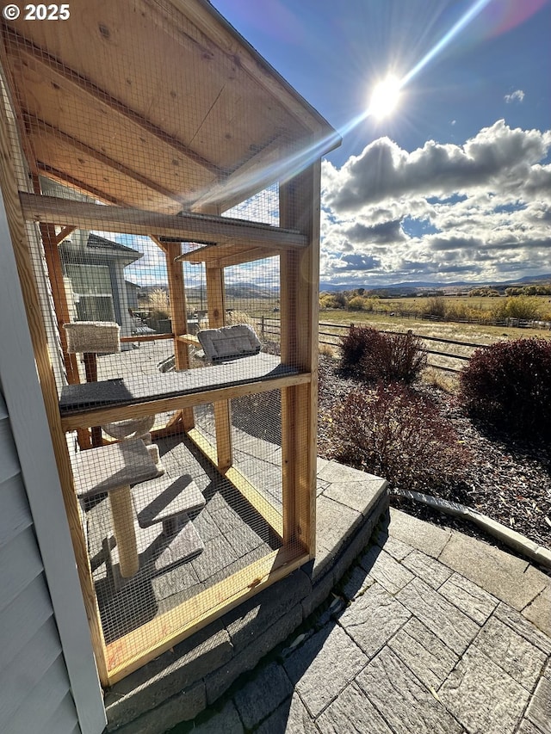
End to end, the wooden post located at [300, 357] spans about 1.86 m.
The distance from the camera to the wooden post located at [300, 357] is 1.69 m.
